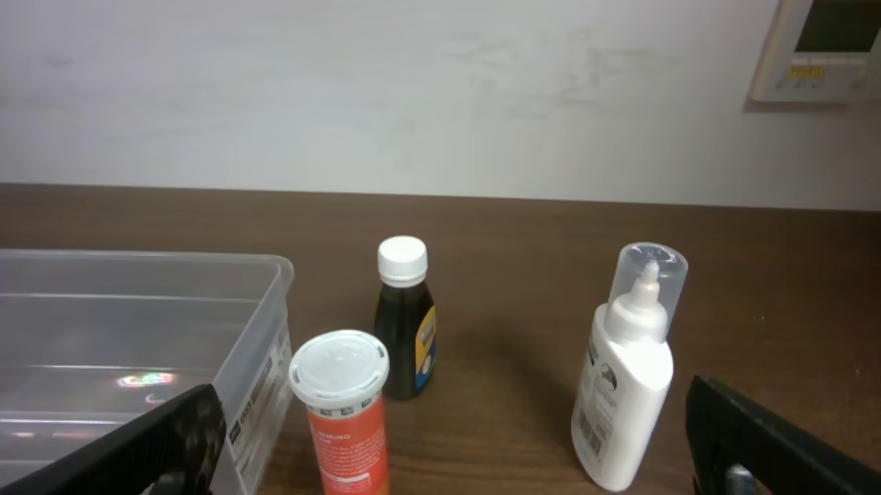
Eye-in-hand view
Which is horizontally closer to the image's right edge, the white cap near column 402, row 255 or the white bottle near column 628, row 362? the white bottle
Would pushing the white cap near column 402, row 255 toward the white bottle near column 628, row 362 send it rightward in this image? yes
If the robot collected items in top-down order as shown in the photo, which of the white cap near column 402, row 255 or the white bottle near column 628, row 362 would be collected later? the white bottle
